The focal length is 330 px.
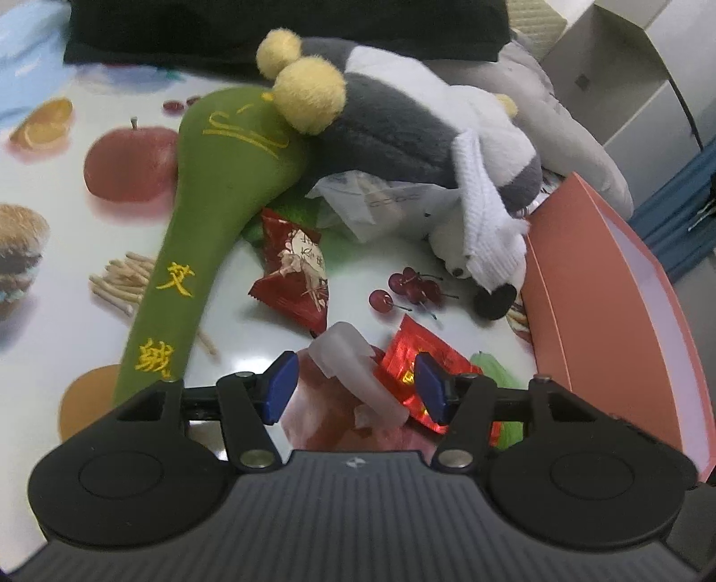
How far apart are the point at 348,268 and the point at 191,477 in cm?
19.2

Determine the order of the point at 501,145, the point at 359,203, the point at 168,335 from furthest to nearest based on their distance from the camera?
the point at 501,145 → the point at 359,203 → the point at 168,335

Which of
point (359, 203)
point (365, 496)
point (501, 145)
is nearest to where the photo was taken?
point (365, 496)

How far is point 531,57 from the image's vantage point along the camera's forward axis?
3.275 ft

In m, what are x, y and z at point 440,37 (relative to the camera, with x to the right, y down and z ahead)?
(0.103, -0.303, 0.327)

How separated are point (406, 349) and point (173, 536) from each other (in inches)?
6.58

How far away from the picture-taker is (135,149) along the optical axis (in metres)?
0.196

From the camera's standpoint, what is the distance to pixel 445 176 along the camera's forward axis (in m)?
0.222

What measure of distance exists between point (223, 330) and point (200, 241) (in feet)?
0.164

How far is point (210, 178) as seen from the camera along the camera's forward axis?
0.167 meters

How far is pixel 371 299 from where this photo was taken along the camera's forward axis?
0.229 metres

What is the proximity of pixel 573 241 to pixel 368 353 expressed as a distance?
242 millimetres

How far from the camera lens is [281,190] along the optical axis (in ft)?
0.660

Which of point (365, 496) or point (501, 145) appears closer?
point (365, 496)

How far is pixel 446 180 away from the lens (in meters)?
0.224

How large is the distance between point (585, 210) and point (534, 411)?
0.938 feet

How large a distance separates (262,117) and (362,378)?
0.170 m

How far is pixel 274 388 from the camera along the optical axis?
101 millimetres

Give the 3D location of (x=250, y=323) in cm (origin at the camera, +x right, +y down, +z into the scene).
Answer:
(-6.0, 2.3, 17.9)

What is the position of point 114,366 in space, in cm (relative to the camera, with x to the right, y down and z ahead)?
(-11.9, 4.1, 12.8)

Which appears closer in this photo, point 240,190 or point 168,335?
point 168,335

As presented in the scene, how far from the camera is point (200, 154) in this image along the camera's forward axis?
0.561 ft
